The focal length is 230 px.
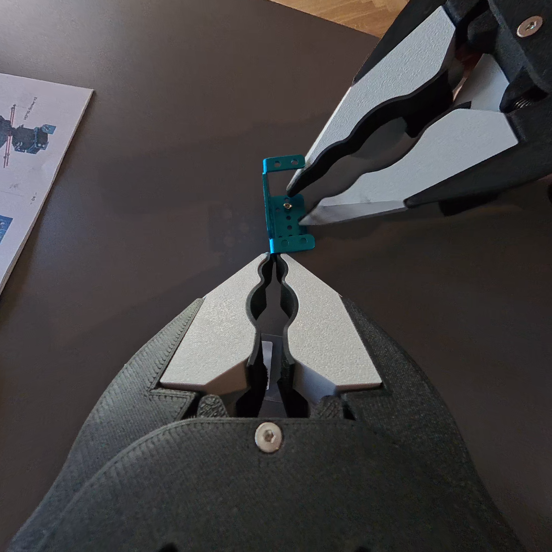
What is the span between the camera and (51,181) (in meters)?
0.182

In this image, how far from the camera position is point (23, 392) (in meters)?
0.153

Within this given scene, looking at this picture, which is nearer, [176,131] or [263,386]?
[263,386]

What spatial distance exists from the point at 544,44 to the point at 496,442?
0.192m

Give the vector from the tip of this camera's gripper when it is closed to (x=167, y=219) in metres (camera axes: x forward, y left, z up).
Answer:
(0.020, 0.081, 0.028)

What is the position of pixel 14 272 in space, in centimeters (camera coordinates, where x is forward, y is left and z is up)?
(16.9, 19.1, 0.2)

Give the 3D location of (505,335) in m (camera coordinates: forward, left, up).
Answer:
(0.149, -0.148, -0.039)

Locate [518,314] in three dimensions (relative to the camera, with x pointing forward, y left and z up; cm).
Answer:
(15.2, -15.9, -2.5)

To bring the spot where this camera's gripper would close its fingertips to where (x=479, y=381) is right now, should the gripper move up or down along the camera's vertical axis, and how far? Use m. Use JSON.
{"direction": "down", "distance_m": 0.080}

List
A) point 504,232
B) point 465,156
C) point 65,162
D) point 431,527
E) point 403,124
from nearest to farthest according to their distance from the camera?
point 431,527, point 465,156, point 403,124, point 504,232, point 65,162

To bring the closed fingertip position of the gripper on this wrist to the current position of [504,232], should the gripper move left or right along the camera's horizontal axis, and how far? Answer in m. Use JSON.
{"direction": "right", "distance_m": 0.160}

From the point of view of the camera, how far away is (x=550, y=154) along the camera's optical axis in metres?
0.081

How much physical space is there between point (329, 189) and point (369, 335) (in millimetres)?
126

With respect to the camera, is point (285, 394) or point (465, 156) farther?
point (285, 394)

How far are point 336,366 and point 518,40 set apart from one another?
130 mm

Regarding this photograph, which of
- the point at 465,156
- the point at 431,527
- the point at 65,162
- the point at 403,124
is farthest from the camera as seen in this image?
the point at 65,162

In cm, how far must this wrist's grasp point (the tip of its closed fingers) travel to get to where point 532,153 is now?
12.0

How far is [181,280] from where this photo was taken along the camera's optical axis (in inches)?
6.46

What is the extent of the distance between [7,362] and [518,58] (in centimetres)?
31.3

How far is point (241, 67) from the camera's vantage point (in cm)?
19.6

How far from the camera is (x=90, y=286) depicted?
0.165 metres

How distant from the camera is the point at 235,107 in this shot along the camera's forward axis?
7.44 inches

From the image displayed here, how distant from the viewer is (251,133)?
0.184m

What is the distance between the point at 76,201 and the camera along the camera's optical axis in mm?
178

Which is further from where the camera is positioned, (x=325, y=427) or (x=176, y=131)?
(x=176, y=131)

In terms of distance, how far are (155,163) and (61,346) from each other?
14.8cm

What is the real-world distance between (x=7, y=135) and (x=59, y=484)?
27.8cm
